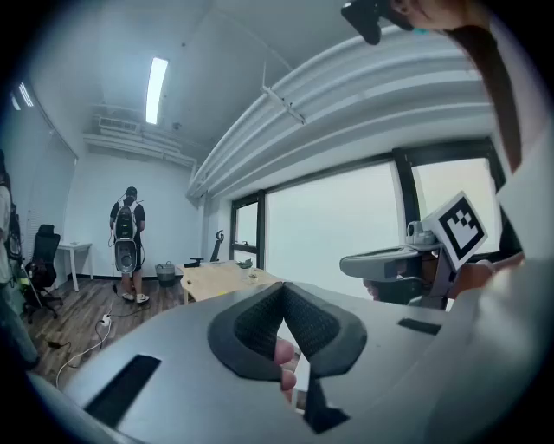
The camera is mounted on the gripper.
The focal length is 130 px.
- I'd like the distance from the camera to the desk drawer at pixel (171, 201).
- This photo doesn't show any desk drawer.
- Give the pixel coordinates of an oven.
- The camera can't see the oven from here.
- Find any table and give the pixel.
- (216, 278)
